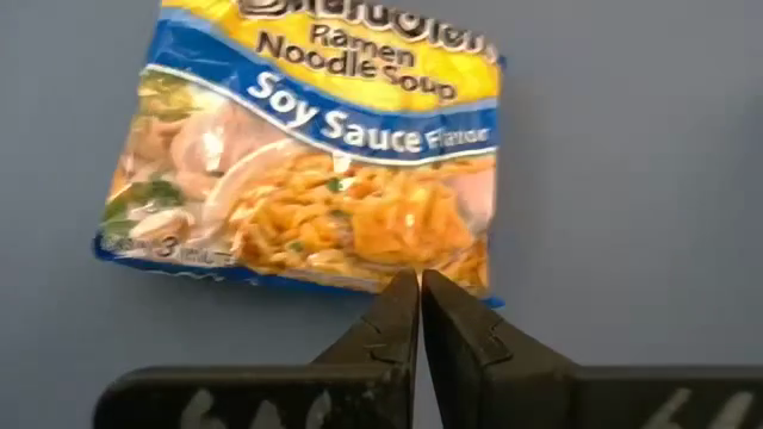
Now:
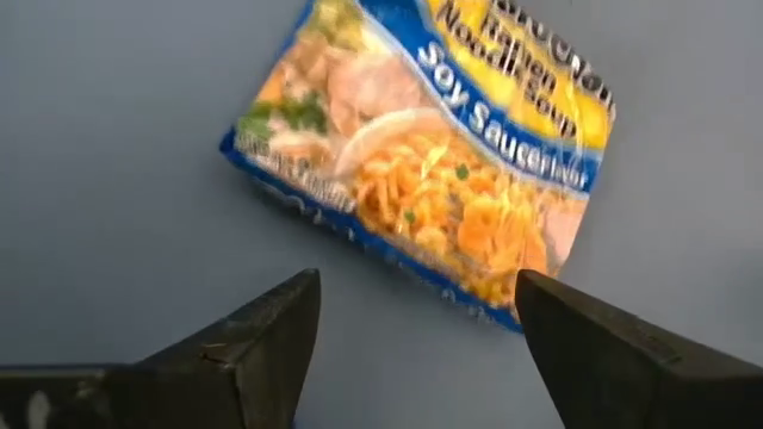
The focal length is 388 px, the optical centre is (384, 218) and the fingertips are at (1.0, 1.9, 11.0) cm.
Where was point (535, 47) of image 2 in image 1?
[378, 32]
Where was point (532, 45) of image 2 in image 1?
[373, 33]
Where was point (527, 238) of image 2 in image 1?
[434, 218]
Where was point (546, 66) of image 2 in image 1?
[397, 45]
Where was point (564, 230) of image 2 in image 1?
[478, 188]
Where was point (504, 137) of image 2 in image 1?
[372, 133]
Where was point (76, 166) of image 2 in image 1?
out of view
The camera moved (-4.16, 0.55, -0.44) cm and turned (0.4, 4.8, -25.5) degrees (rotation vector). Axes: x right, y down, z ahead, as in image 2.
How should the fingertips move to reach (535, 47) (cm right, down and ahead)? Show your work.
In image 1: (378, 32)
Lens distortion: small
Without the rotation = (378, 32) rotated by (-0.4, -4.8, 25.5) degrees = (426, 44)
Shift in x = 426 - 535 = -109 px
Pixels from centre = 426 - 384 = 42 px
Depth = (focal length * move right - pixels from centre * move ahead) / shift = (388 * (-4.16) - 42 * (-0.44)) / (-109) = (-1614.08 - (-18.48)) / (-109) = -1595.6 / (-109) = 14.6 cm
Right of the camera = (x - centre x) * depth / focal length = (535 - 384) * 14.6 / 388 = 5.7 cm
Down from the camera = (y - centre y) * depth / focal length = (47 - 218) * 14.6 / 388 = -6.4 cm
Offset = (right, down, depth) - fingertips = (5.7, -6.4, 14.6) - (1.0, 1.9, 11.0) = (4.7, -8.3, 3.6) cm
Between the fingers? no
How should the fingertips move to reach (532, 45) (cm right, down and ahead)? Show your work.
In image 1: (373, 33)
Lens distortion: small
Without the rotation = (373, 33) rotated by (-0.4, -4.8, 25.5) degrees = (421, 43)
Shift in x = 421 - 532 = -111 px
Pixels from centre = 421 - 384 = 37 px
Depth = (focal length * move right - pixels from centre * move ahead) / shift = (388 * (-4.16) - 37 * (-0.44)) / (-111) = (-1614.08 - (-16.28)) / (-111) = -1597.8 / (-111) = 14.4 cm
Right of the camera = (x - centre x) * depth / focal length = (532 - 384) * 14.4 / 388 = 5.5 cm
Down from the camera = (y - centre y) * depth / focal length = (45 - 218) * 14.4 / 388 = -6.4 cm
Offset = (right, down, depth) - fingertips = (5.5, -6.4, 14.4) - (1.0, 1.9, 11.0) = (4.5, -8.3, 3.4) cm
Between the fingers? no
